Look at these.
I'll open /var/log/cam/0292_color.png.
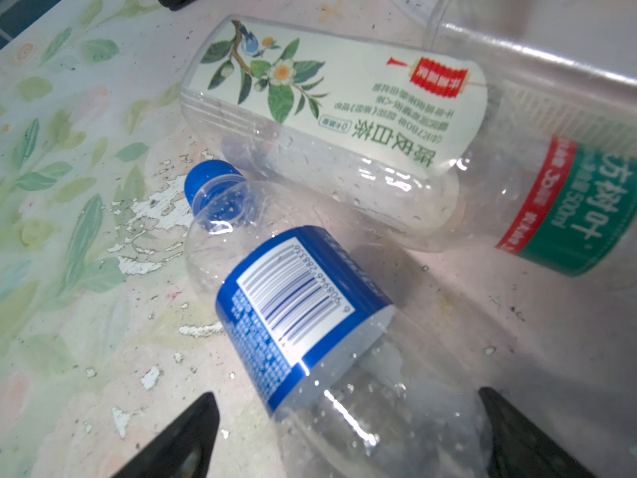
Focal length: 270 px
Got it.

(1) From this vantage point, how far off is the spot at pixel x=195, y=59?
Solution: about 12.8 cm
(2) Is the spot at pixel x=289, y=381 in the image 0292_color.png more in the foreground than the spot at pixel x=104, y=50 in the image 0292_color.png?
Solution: yes
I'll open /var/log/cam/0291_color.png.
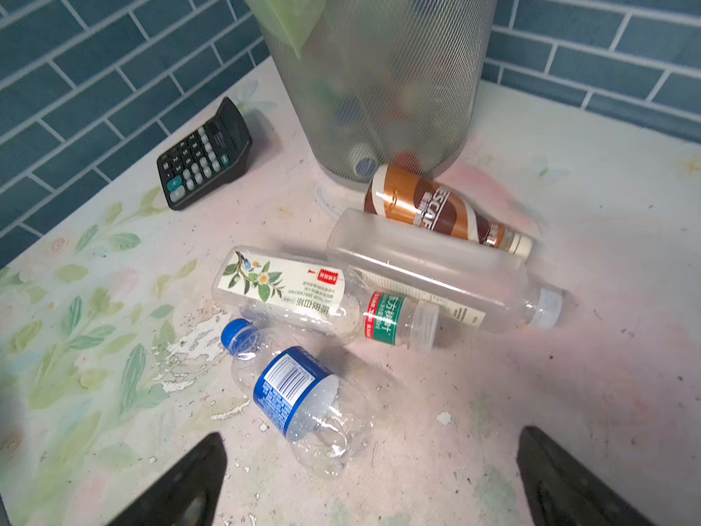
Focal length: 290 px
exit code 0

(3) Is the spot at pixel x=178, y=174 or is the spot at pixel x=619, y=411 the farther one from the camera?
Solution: the spot at pixel x=178, y=174
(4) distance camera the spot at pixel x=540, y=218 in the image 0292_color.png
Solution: about 7.9 cm
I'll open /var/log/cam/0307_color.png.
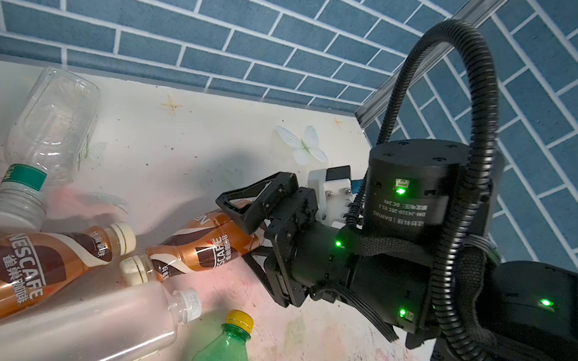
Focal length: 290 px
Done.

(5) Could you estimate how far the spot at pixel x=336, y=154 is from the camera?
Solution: about 62.8 cm
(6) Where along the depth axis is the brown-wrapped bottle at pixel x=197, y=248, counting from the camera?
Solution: about 28.3 cm
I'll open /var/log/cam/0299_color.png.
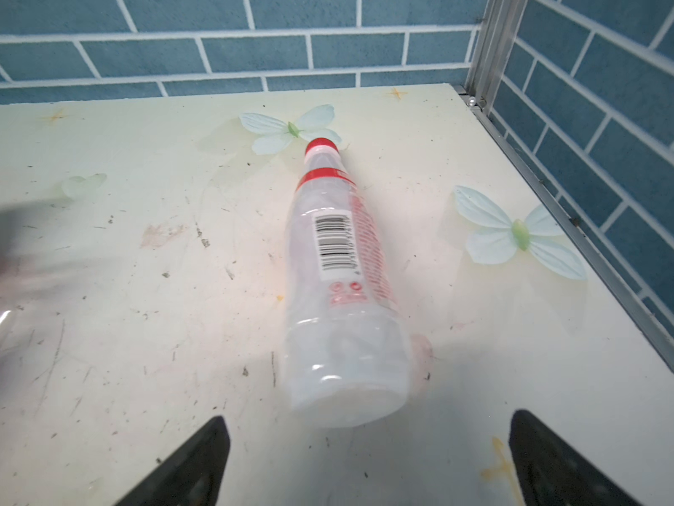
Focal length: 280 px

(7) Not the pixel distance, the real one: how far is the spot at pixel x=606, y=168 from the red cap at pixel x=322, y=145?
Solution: about 26.1 cm
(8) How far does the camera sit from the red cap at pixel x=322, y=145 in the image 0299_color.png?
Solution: about 23.9 cm
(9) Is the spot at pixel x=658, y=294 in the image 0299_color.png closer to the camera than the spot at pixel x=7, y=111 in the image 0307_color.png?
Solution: yes
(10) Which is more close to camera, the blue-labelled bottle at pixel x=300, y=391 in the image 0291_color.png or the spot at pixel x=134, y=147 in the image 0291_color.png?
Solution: the blue-labelled bottle at pixel x=300, y=391 in the image 0291_color.png
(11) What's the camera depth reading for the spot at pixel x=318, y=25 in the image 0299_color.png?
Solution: about 35.5 cm
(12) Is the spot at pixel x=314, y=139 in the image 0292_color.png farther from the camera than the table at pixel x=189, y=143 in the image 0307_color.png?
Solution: no
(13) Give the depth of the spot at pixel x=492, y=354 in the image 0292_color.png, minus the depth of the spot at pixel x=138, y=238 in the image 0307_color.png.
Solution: -19.0 cm
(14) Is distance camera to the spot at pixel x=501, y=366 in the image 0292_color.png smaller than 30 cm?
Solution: yes
